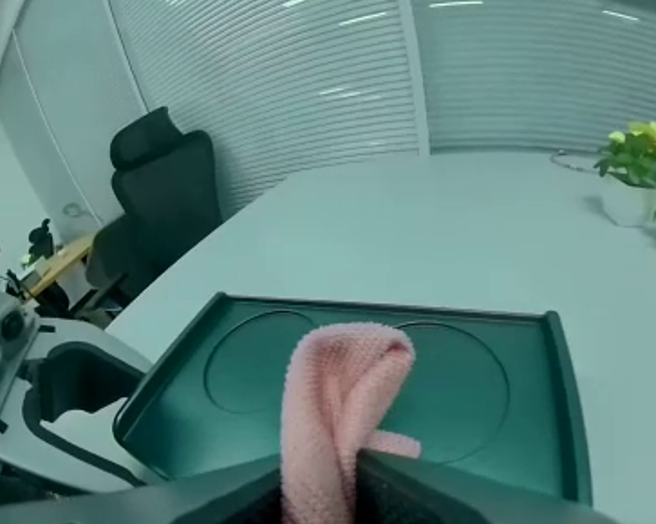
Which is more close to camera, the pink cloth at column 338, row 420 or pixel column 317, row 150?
the pink cloth at column 338, row 420
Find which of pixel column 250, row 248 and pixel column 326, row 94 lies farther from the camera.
pixel column 326, row 94
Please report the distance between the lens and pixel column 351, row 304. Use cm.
about 17.7 cm
